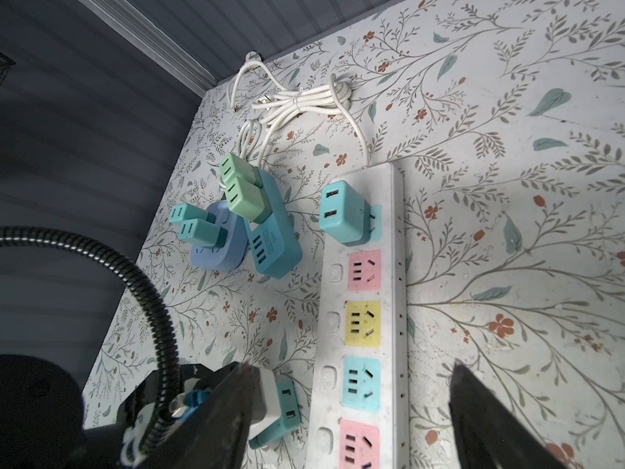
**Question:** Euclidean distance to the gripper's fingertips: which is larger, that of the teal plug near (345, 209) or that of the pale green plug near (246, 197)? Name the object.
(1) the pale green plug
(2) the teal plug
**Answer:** 1

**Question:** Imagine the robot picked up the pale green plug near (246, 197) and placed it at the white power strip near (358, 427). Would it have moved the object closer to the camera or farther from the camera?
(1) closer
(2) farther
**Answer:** 1

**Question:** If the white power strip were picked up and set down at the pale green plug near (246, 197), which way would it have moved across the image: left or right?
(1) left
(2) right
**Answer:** 1

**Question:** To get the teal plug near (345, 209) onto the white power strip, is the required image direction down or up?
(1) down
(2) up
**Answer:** 1

